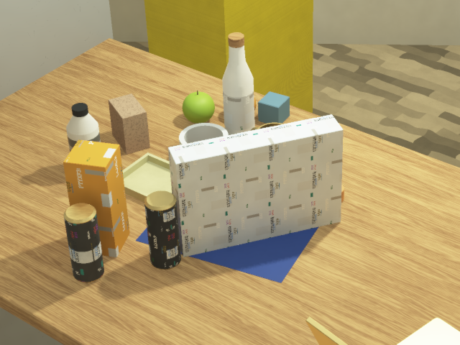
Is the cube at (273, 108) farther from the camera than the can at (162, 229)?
yes
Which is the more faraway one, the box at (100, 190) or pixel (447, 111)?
pixel (447, 111)
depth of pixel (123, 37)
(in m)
4.48 m
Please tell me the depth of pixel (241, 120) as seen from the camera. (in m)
2.10 m
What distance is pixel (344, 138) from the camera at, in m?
2.15 m
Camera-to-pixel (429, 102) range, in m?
4.02 m
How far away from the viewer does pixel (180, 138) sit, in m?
2.08 m
